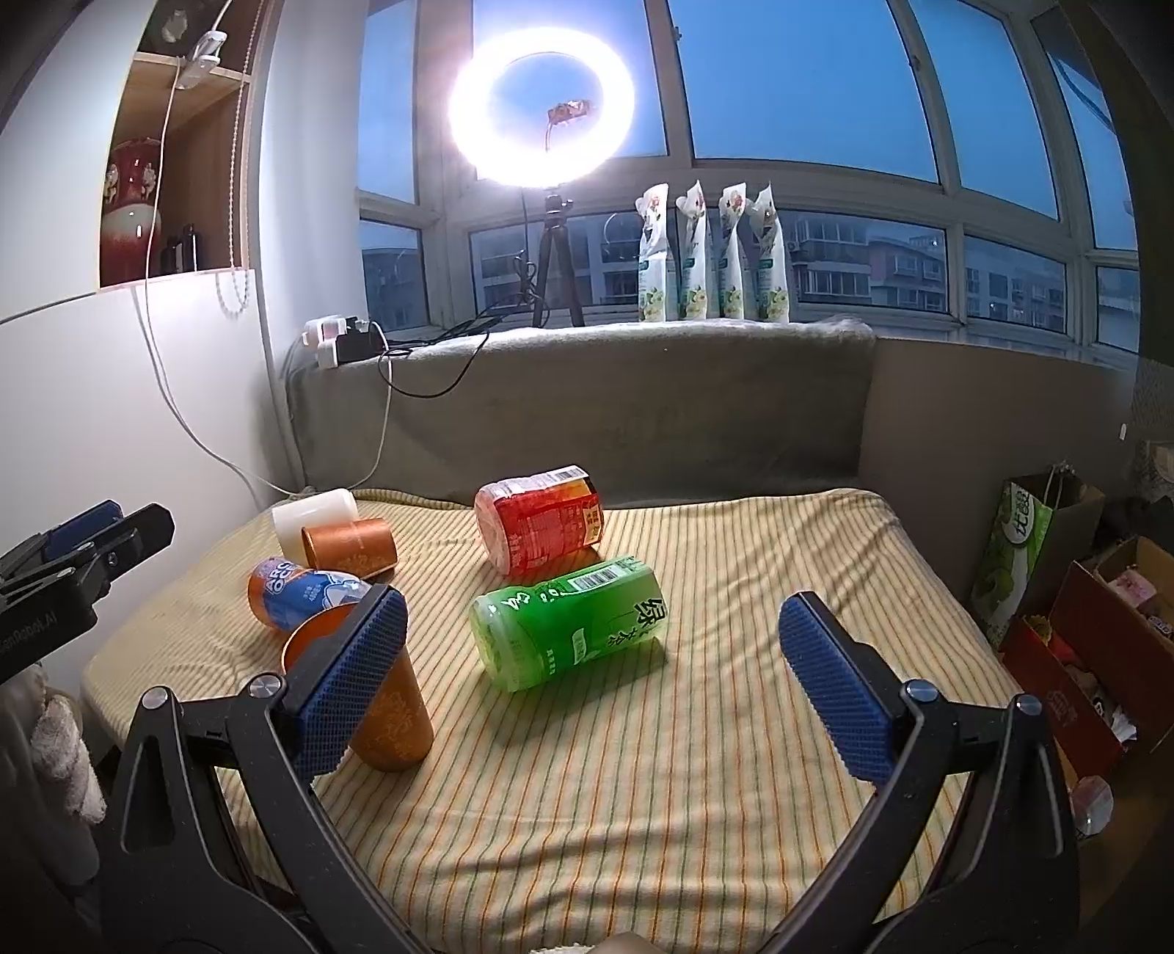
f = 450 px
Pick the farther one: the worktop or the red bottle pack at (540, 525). red bottle pack
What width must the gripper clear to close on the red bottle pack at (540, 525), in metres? 0.073
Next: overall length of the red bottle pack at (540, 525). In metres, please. 0.107
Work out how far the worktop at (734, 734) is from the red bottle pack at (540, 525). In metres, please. 0.223
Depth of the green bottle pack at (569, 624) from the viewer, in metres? 0.255
